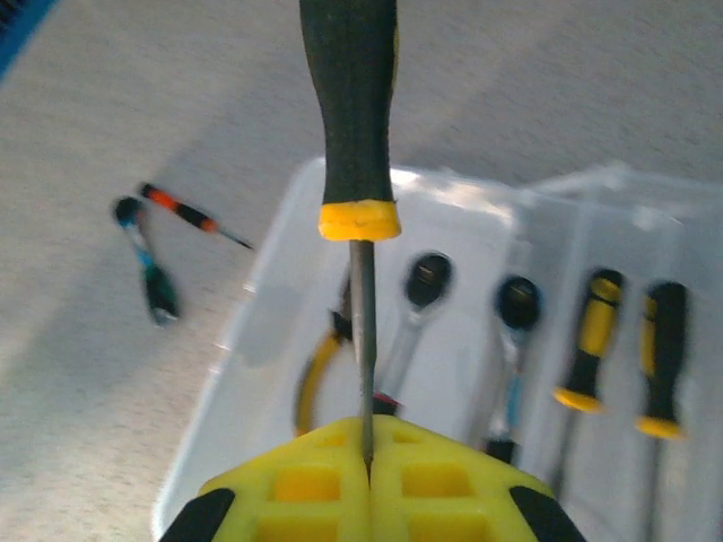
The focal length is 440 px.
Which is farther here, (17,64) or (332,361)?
(17,64)

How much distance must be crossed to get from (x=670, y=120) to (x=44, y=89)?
67.7 centimetres

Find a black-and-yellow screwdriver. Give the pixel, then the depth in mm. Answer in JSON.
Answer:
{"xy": [350, 113], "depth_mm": 67}

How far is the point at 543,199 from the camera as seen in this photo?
0.763ft

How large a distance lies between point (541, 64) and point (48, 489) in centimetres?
54.3

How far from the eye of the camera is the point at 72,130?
0.506 m

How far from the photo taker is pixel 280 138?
42.1 centimetres

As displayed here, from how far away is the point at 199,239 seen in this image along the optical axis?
1.329 feet

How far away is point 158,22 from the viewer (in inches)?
21.05

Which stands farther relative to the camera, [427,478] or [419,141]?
[419,141]

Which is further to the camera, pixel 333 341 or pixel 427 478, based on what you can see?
pixel 333 341

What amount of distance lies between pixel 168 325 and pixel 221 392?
0.441 feet

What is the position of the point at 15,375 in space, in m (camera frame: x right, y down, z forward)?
(-0.323, 0.093, 0.406)

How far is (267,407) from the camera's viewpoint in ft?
1.077

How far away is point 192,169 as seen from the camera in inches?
17.19

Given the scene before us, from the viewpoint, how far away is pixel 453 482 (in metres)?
0.071

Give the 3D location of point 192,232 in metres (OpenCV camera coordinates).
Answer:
(-0.158, -0.040, 0.410)

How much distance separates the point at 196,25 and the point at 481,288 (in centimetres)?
45.7
